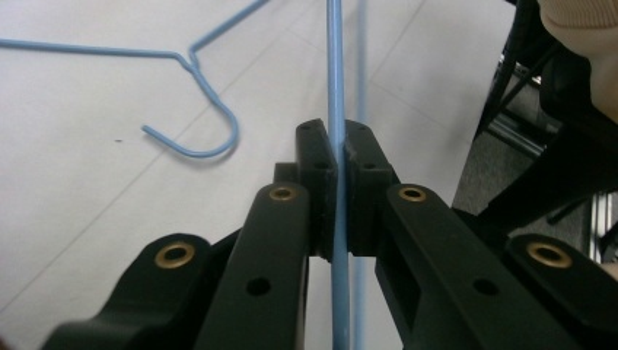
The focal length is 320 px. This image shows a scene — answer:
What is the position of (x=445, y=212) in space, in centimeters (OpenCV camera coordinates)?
(3.1, 0.8, 7.1)

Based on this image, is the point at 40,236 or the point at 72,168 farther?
the point at 72,168

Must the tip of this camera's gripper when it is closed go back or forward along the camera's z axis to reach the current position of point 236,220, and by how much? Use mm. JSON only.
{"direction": "forward", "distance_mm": 99}

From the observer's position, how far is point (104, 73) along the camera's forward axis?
9.09 inches

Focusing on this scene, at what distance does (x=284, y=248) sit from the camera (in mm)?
60

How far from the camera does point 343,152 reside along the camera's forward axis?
105 mm

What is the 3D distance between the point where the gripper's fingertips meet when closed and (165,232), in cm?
13.2

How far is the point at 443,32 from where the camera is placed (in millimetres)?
349

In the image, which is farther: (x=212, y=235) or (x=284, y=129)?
(x=284, y=129)

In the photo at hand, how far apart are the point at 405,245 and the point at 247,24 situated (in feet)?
0.911

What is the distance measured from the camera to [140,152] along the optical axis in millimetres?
211

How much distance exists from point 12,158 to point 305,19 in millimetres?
254

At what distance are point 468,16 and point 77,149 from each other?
0.416 meters

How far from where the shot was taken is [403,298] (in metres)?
0.072

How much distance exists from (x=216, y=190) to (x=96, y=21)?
0.174 meters

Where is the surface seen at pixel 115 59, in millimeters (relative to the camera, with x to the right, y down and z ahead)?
(-147, -88, 239)

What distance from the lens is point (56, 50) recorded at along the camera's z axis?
0.751 feet

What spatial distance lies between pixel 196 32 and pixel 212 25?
1.7 centimetres

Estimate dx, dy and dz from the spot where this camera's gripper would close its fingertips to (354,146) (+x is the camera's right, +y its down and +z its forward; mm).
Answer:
(10, -4, -9)

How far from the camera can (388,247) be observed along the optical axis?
0.261 feet

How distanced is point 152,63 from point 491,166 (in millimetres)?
1155

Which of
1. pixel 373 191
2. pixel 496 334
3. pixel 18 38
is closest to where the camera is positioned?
pixel 496 334

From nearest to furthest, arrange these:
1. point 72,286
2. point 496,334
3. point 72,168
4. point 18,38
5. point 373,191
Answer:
point 496,334
point 373,191
point 72,286
point 72,168
point 18,38

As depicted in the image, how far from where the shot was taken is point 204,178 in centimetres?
21.4

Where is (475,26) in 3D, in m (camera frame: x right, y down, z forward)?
(0.195, -0.173, 0.367)

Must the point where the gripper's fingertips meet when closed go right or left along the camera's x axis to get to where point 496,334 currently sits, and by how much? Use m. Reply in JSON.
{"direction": "right", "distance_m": 0.020}

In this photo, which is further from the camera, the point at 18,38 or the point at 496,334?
the point at 18,38
